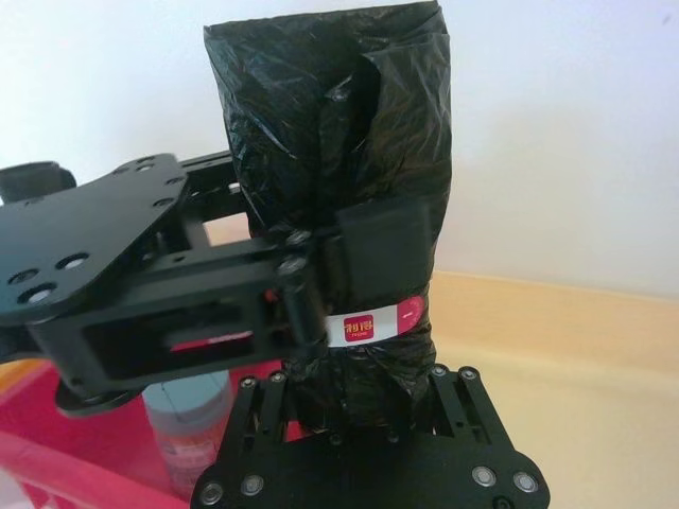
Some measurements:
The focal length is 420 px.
[request] How far is the surface at (292, 457) from where the picture was taken, in mm? Leave out the unit.
[reply] 109
[request] Is the surface at (340, 409) further away from the camera than the surface at (148, 55)? Answer yes or no.
[reply] no
[request] is the surface at (665, 404) closer than 490 millimeters to the camera
Answer yes or no.
[reply] yes
[request] Depth ordering question: the surface at (168, 350) in front of the surface at (673, 335) relative to the camera? Answer yes or no.
[reply] yes
[request] Tell me the distance from the viewpoint to the surface at (578, 71). Use mm. Leave out the unit.
[reply] 315
[request] If you measured straight from the surface at (665, 404) to the surface at (148, 55) with a ruler, what would you get, in mm? Leave out the unit.
[reply] 565
